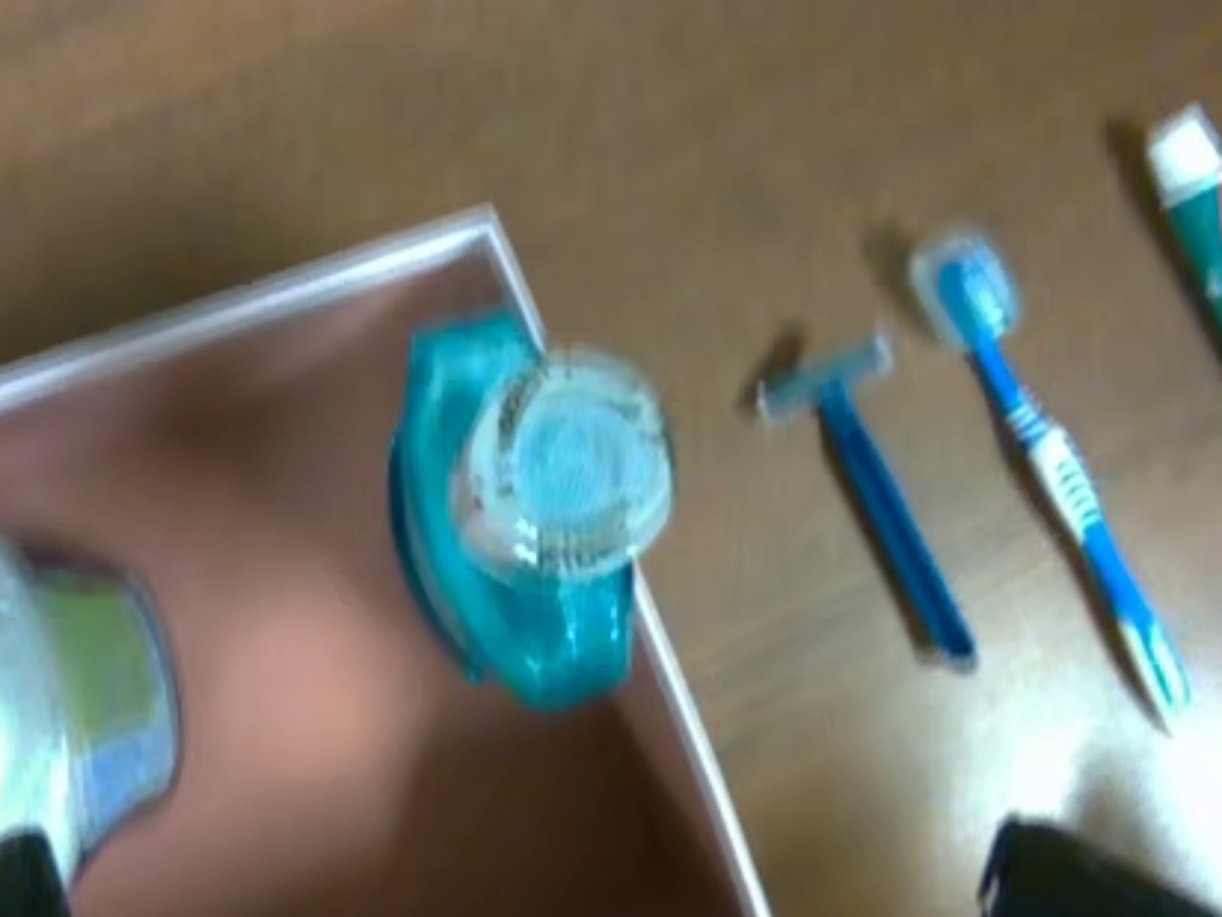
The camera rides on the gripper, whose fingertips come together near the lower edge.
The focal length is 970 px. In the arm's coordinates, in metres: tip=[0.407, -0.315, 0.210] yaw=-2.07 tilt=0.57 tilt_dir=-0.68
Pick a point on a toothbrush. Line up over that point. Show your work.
Toothbrush: at (962, 280)
Going straight down, the gripper lands at: (462, 708)
Gap right in the picture ~ 0.164 m
Gap up in the picture ~ 0.143 m
Picture right, in the arm's axes = (cos(yaw), sin(yaw)) = (cos(-2.07), sin(-2.07)) = (-0.479, -0.878)
Picture up, in the arm's axes = (-sin(yaw), cos(yaw)) = (0.878, -0.479)
Move = gap right * picture right + gap up * picture up = 0.164 * (-0.479, -0.878) + 0.143 * (0.878, -0.479) = (0.047, -0.212) m
New position = tip + move = (0.407, -0.315) + (0.047, -0.212) = (0.454, -0.527) m
Length of the move = sqrt(0.047**2 + (-0.212)**2) = 0.217 m
Lined up before the move (within 0.02 m)? 0.217 >= 0.02, so no
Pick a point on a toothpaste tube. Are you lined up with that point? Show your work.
Toothpaste tube: at (1220, 227)
Going straight down, the gripper lands at: (462, 708)
Gap right in the picture ~ 0.264 m
Gap up in the picture ~ 0.170 m
Picture right, in the arm's axes = (cos(yaw), sin(yaw)) = (cos(-2.07), sin(-2.07)) = (-0.479, -0.878)
Picture up, in the arm's axes = (-sin(yaw), cos(yaw)) = (0.878, -0.479)
Move = gap right * picture right + gap up * picture up = 0.264 * (-0.479, -0.878) + 0.170 * (0.878, -0.479) = (0.023, -0.313) m
New position = tip + move = (0.407, -0.315) + (0.023, -0.313) = (0.430, -0.628) m
Length of the move = sqrt(0.023**2 + (-0.313)**2) = 0.314 m
Lined up (within 0.02 m)? 0.314 >= 0.02, so no
